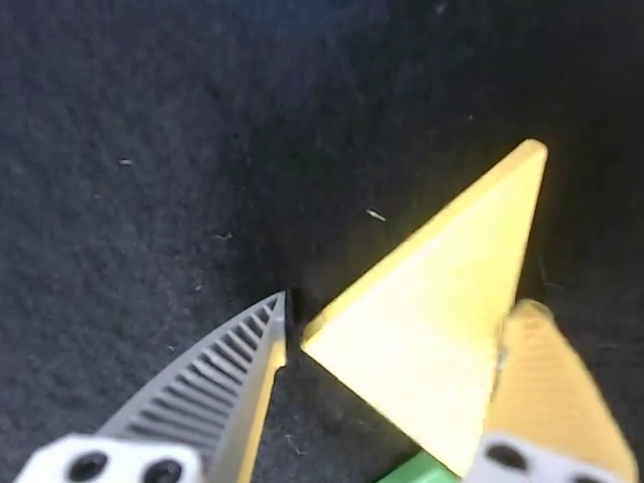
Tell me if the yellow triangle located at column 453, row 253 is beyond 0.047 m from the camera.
Yep.
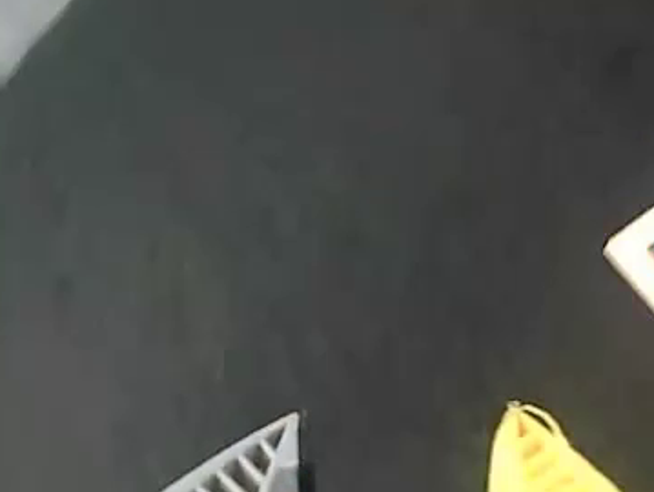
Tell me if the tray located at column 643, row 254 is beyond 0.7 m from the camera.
Nope.
